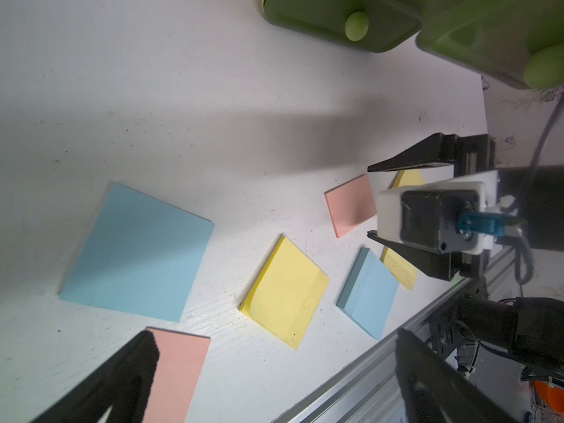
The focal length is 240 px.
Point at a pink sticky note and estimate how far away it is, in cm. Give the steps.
Position in the image: (349, 198)
Opposite edges: (342, 184), (360, 223)
Size in pixels = sqrt((360 - 342)^2 + (223 - 184)^2) = 43 px
Actual size: about 5.3 cm
Distance = focal length * actual size / size in pixels = 240 * 5.3 / 43 = 29.6 cm
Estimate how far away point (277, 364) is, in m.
0.230
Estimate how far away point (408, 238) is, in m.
0.143
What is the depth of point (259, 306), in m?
0.216
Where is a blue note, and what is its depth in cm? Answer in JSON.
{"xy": [138, 262], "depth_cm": 17.2}
